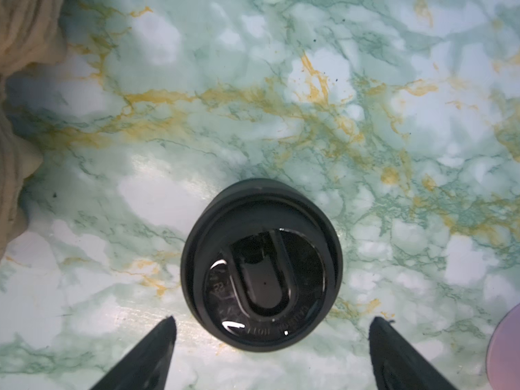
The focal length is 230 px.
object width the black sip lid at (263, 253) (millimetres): 82
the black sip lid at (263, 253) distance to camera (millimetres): 109
